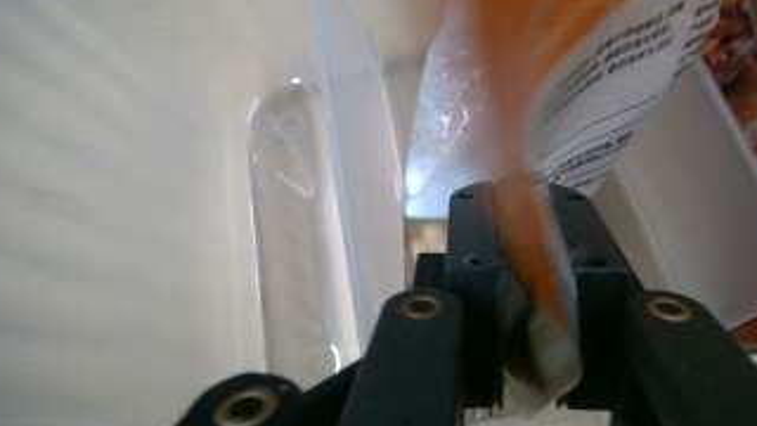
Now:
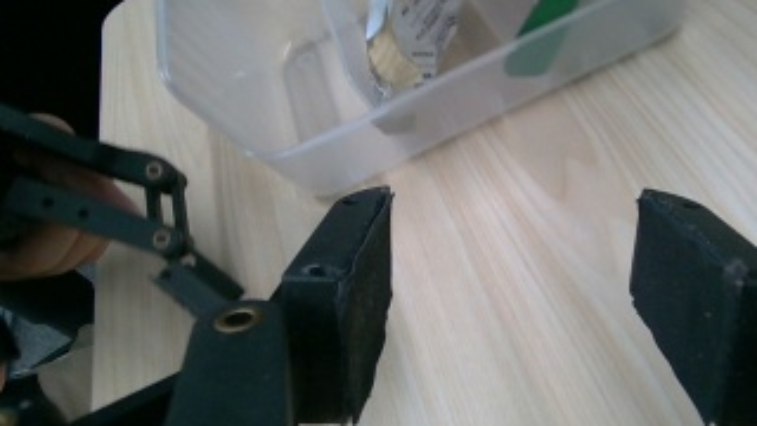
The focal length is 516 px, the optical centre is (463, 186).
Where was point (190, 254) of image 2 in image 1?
moved
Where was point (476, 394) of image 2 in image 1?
out of view
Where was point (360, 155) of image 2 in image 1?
out of view
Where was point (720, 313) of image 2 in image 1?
on the gripper
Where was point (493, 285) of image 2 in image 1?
out of view
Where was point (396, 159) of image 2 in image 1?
hidden
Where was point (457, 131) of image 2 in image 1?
hidden
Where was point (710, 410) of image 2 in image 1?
on the gripper
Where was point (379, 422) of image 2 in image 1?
out of view
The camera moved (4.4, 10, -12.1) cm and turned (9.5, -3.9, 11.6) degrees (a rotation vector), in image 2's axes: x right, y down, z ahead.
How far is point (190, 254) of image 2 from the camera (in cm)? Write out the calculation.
Match in image 1: it moved, so can't triangulate
Estimated depth ≈ 16.7 cm
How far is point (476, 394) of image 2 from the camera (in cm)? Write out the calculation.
Match in image 1: out of view, so can't triangulate
Estimated depth ≈ 19.7 cm
